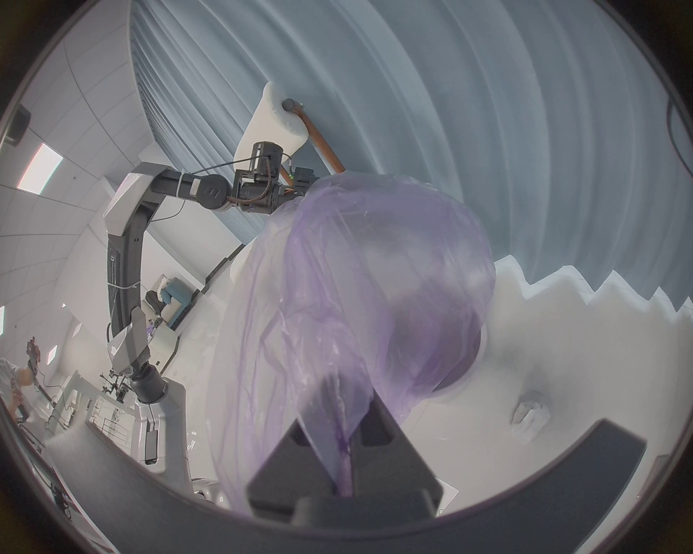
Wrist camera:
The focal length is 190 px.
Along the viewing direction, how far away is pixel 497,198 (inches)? 15.4 in
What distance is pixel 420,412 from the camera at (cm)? 40.4 cm
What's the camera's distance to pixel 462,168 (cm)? 35.5 cm
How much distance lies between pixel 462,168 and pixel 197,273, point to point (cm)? 359.1 cm
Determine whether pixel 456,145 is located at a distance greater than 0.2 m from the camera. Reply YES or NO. YES
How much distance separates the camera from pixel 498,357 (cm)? 38.1 cm
